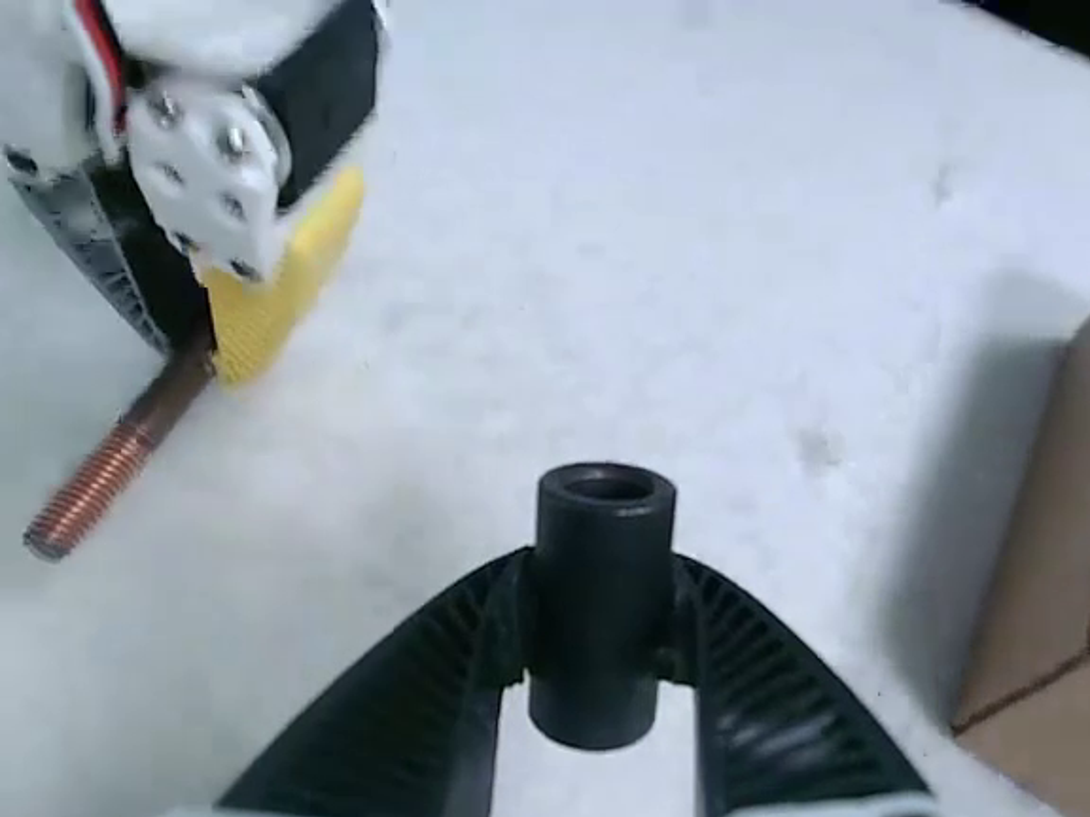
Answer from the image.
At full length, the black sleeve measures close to 1.6 inches.
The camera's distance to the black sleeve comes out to 4.5 inches.
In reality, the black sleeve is 0.8 inches wide.
